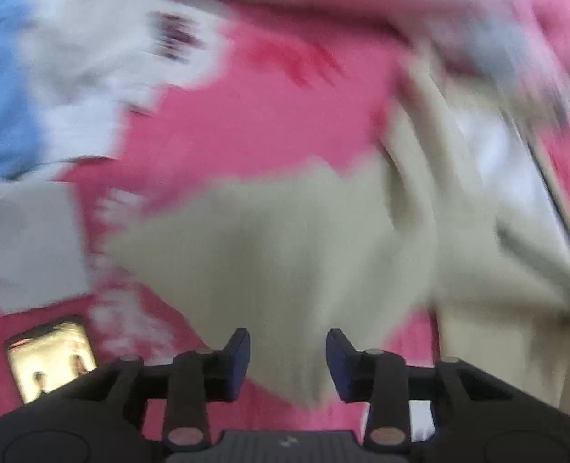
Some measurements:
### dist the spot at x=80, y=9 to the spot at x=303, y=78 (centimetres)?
around 26 cm

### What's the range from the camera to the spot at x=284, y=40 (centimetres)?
around 40 cm

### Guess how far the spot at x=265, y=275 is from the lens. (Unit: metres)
around 0.26 m

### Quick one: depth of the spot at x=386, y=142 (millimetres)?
around 376 mm

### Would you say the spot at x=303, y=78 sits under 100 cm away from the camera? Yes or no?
yes

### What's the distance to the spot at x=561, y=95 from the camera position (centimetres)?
around 52 cm

